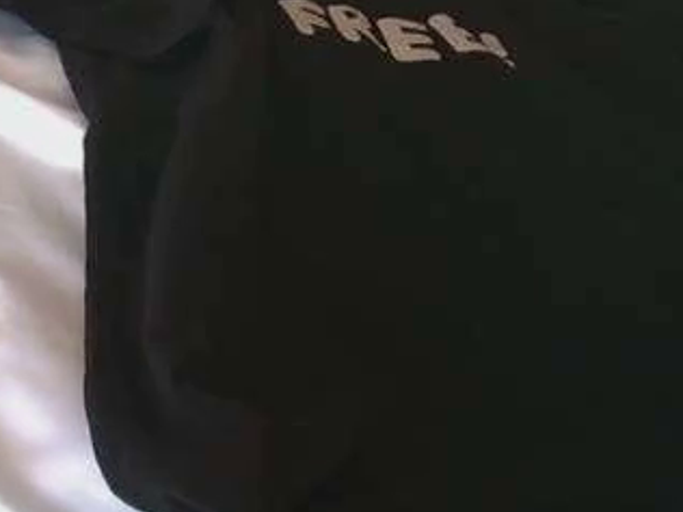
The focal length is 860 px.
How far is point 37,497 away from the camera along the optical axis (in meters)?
0.241

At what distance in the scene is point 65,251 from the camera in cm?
33.5

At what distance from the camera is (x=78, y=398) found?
0.274 m

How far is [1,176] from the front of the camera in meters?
0.363

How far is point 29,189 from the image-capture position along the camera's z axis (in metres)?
0.361

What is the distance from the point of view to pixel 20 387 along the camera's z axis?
0.271m

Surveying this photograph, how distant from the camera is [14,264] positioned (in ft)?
1.052
